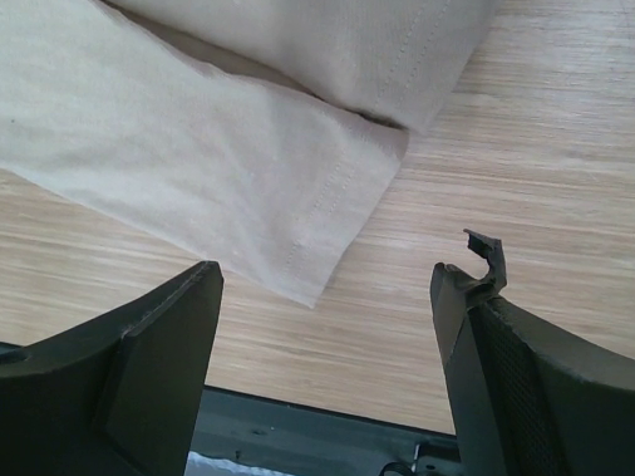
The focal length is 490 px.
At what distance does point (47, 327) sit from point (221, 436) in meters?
0.160

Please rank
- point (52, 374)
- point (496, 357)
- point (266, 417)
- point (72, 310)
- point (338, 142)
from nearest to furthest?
point (52, 374), point (496, 357), point (338, 142), point (72, 310), point (266, 417)

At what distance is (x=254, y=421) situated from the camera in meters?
0.381

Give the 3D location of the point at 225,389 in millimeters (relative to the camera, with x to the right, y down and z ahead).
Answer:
(-67, 111, 367)

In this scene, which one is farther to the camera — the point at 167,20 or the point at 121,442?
the point at 167,20

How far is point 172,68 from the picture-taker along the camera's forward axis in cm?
19.3

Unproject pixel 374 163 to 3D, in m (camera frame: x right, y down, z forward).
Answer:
(0.023, -0.030, 0.197)

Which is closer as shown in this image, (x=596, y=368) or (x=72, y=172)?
(x=596, y=368)

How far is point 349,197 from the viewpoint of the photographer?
0.697 ft

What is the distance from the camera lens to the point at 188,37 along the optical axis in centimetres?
18.2

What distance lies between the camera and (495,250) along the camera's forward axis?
0.137 meters

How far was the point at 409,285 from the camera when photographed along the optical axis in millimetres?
245

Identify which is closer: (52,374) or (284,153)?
(52,374)

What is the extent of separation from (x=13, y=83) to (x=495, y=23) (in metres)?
0.204

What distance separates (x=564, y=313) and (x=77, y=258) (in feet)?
0.896

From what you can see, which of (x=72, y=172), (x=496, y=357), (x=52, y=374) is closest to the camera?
(x=52, y=374)

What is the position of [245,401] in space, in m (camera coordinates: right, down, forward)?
(-0.052, 0.119, 0.366)

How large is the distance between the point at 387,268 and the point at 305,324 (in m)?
0.072

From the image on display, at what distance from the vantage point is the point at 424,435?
0.339 metres

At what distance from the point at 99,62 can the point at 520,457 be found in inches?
7.92

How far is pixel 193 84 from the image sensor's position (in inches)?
7.70

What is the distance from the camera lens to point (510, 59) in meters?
0.159

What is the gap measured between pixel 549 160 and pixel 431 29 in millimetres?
67
